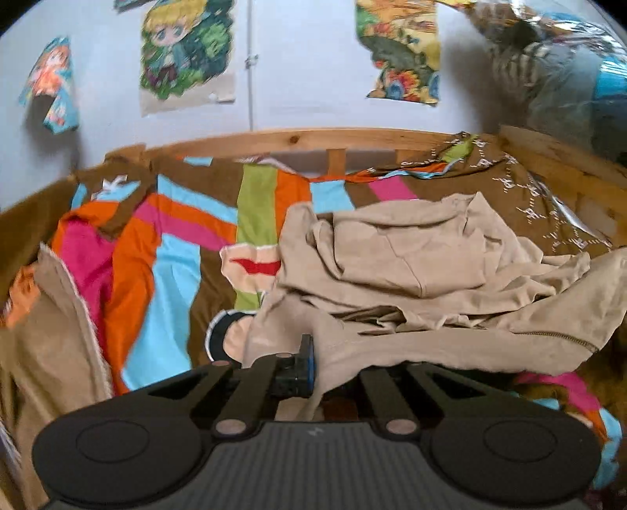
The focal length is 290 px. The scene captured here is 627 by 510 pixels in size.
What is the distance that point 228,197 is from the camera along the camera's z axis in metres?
0.52

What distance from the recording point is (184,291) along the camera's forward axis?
1.064 ft

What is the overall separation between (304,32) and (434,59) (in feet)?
1.27

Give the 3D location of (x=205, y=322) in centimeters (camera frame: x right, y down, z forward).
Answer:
(-13.1, 5.9, 32.4)

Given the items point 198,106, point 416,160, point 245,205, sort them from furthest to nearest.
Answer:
point 416,160 → point 198,106 → point 245,205

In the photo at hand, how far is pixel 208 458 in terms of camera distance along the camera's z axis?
0.05 meters

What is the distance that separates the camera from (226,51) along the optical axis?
22.05 inches

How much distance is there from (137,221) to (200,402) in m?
0.40

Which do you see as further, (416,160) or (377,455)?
(416,160)

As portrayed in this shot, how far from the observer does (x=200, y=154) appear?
2.052 feet

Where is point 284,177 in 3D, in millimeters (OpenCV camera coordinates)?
(-74, -210, 623)

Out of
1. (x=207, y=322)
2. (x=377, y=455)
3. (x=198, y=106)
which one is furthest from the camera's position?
(x=198, y=106)

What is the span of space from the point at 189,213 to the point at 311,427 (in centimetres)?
44.5

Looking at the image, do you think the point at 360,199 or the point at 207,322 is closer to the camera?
the point at 207,322

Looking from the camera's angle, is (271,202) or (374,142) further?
(374,142)

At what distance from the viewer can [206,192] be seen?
490 millimetres

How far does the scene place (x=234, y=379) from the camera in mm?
89

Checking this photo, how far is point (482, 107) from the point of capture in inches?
28.98

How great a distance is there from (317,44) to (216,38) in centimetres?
26.3

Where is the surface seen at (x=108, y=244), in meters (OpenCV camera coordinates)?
(-0.303, -0.041, 0.344)

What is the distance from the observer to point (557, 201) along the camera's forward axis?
533 millimetres

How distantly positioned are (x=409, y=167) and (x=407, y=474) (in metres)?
0.77

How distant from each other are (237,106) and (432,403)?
0.78 m
